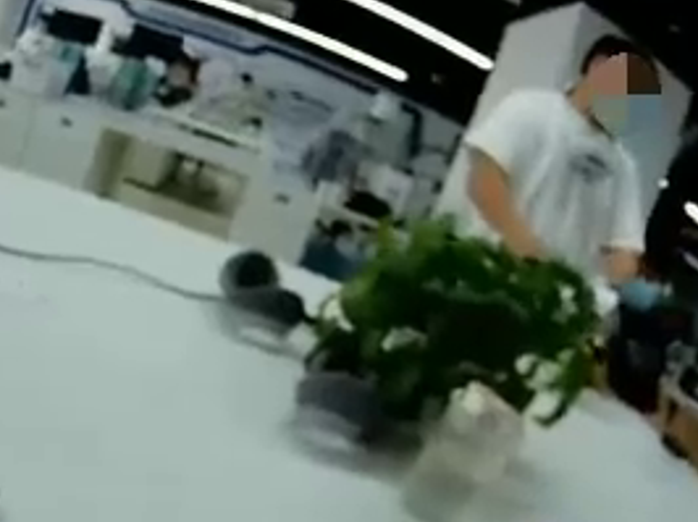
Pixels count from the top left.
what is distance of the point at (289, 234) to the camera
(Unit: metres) ~2.77 m
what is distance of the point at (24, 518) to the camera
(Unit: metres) ~0.29 m
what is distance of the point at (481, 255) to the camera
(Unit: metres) ~0.64 m
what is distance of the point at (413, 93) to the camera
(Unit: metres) ~4.90 m
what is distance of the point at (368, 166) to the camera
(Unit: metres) ~3.38 m
